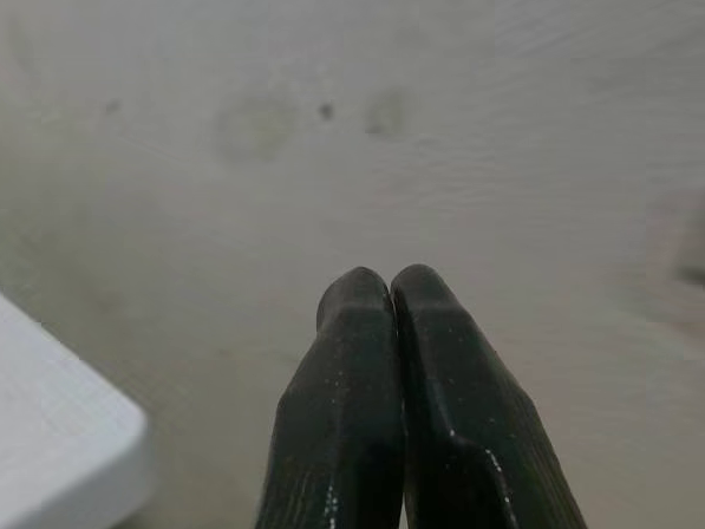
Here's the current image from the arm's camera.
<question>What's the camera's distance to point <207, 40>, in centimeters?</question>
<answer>29.1 centimeters</answer>
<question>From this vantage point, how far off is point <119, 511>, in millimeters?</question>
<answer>221 millimeters</answer>
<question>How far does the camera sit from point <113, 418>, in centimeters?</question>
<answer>23.6 centimeters</answer>
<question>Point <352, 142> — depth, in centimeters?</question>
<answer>25.3 centimeters</answer>
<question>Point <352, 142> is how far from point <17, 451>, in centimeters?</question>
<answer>21.8 centimeters</answer>
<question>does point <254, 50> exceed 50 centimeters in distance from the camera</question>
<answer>no</answer>
